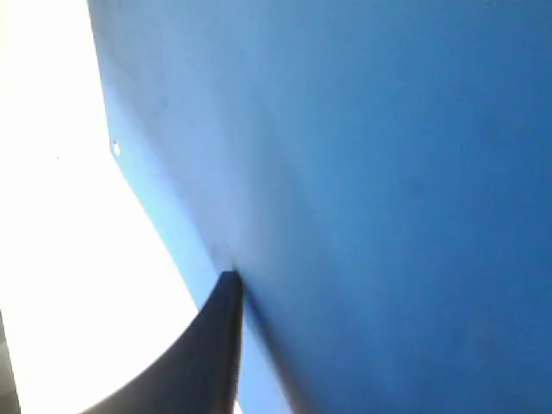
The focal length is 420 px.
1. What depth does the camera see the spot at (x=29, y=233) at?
around 12.5 inches
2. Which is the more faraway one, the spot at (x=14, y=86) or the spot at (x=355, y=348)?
the spot at (x=14, y=86)
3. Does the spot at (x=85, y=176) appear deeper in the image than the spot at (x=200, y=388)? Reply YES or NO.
YES
